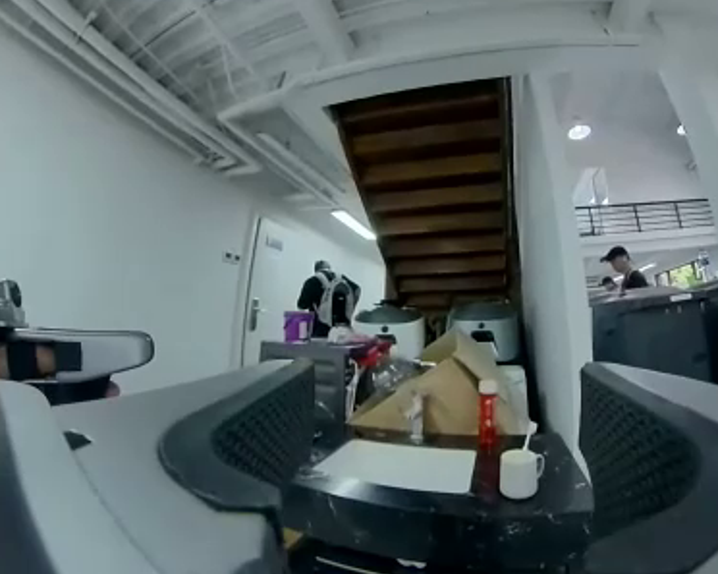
### At which pixel can you see any cup, and how far away, in m? If it isn't there, say null.
<520, 472>, 0.5 m

### Depth check: which is nearer the camera, pixel <524, 174> or pixel <344, 217>?
pixel <524, 174>

### Camera-to-pixel <219, 153> range? A rough figure will do.
2.2 m

